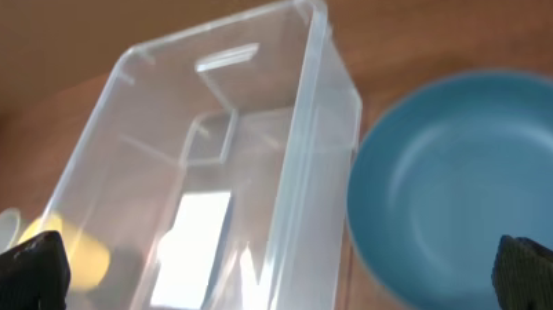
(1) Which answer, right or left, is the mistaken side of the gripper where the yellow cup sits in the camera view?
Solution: right
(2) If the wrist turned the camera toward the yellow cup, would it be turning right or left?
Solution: left
